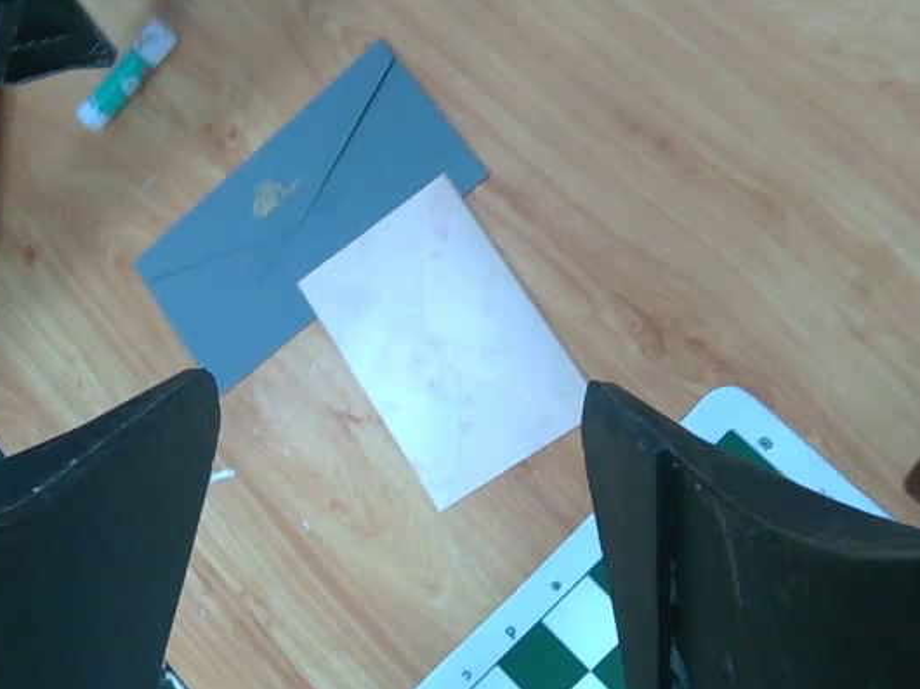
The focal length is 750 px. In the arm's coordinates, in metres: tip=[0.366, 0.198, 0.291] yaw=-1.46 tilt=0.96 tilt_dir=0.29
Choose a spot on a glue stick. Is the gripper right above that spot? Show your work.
Glue stick: pixel (155, 42)
Going straight down, the gripper lands at: (544, 359)
Offset right in the picture ~ -0.247 m
Offset up in the picture ~ 0.206 m
Picture right, in the arm's axes = (cos(yaw), sin(yaw)) = (cos(-1.46), sin(-1.46)) = (0.111, -0.994)
Picture up, in the arm's axes = (-sin(yaw), cos(yaw)) = (0.994, 0.111)
Move = offset right * picture right + offset up * picture up = -0.247 * (0.111, -0.994) + 0.206 * (0.994, 0.111) = (0.177, 0.268) m
Goal = tip + move = (0.366, 0.198) + (0.177, 0.268) = (0.543, 0.466) m
Length of the move = sqrt(0.177**2 + 0.268**2) = 0.321 m
Lined up (within 0.02 m)? 0.321 >= 0.02, so no
